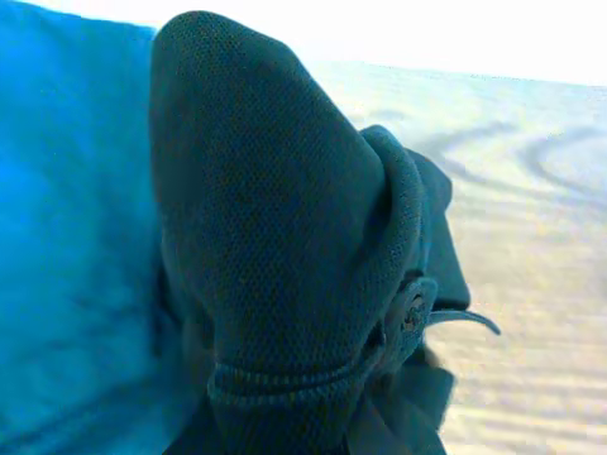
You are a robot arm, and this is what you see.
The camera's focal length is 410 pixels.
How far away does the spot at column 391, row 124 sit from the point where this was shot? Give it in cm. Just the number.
35.2
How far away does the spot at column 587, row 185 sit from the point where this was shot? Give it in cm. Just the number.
35.8
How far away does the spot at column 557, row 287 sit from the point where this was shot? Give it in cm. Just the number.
31.1
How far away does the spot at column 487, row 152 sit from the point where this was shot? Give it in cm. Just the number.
35.7
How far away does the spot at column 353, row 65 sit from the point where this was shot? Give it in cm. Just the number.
37.5
